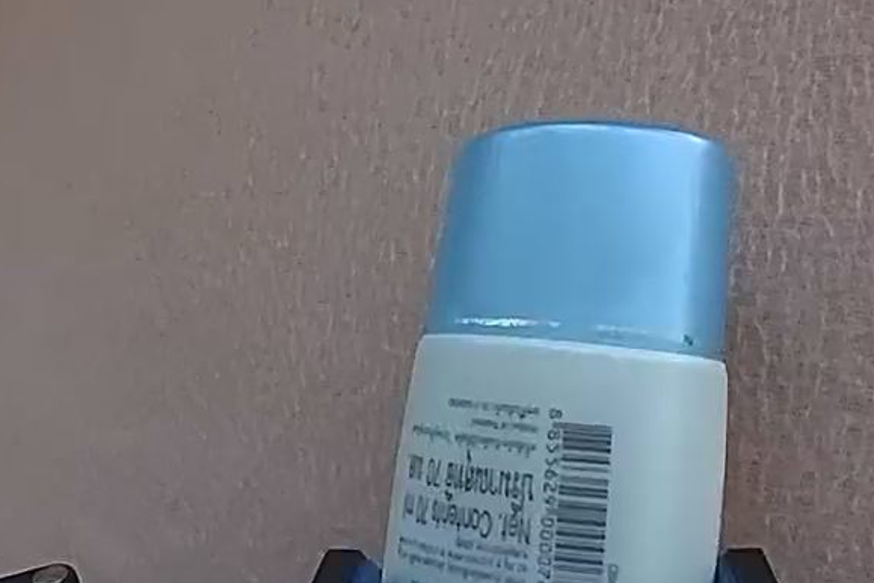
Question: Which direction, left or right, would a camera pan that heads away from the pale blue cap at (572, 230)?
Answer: left

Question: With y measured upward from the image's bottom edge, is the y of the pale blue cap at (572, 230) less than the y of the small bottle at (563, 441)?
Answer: no

